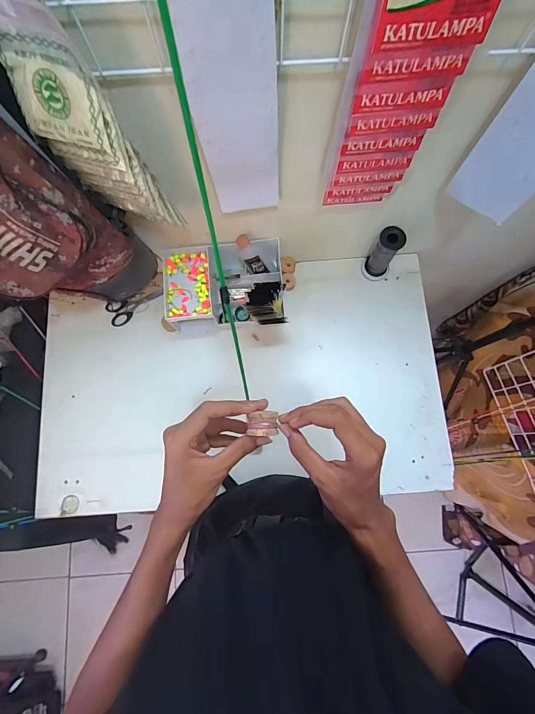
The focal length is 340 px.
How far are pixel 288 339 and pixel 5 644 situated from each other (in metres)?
1.401

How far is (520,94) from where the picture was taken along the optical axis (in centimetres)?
37.4

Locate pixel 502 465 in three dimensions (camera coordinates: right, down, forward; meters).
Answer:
(0.660, 0.305, 0.965)

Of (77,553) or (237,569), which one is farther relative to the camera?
(77,553)

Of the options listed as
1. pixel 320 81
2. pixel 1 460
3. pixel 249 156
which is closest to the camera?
pixel 320 81

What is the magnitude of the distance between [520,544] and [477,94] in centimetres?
111.9

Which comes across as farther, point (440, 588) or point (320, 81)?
point (440, 588)

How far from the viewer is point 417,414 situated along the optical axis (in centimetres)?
68.2

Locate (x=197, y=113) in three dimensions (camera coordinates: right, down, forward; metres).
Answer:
(-0.075, -0.262, 0.369)

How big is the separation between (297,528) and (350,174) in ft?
1.539

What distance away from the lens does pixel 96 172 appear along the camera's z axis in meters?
0.395

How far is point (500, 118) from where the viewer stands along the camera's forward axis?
40.6 cm

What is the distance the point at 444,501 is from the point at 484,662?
43.81 inches

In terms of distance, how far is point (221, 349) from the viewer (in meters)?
0.722

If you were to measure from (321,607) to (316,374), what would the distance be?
18.84 inches

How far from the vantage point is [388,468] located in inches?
26.55

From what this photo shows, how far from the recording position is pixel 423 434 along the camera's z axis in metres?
0.677

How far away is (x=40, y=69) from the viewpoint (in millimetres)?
312

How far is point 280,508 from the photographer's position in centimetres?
47.1

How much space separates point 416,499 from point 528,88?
1.250 m

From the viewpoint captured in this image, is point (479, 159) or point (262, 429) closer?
point (262, 429)

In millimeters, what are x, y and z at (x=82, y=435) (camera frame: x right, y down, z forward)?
(-380, 162, 706)

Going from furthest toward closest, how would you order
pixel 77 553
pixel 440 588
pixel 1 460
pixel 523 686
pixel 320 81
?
pixel 77 553 > pixel 440 588 > pixel 1 460 > pixel 320 81 > pixel 523 686
